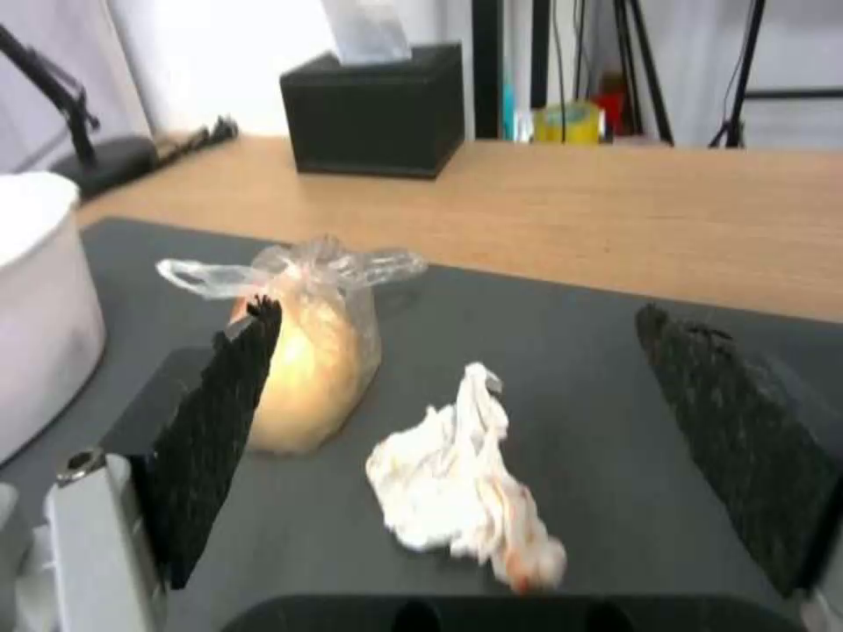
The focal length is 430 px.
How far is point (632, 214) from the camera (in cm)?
38.9
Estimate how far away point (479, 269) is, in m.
0.353
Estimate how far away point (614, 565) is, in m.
0.190
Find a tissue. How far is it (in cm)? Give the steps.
Pixel: (460, 477)
Edge pixels: (385, 524), (513, 475)
Apparent size = √((513 - 385)² + (524 - 475)²) = 137 px
True size ≈ 6.3 cm
Distance = focal length · true size / apparent size = 430 · 6.3 / 137 = 19.8 cm
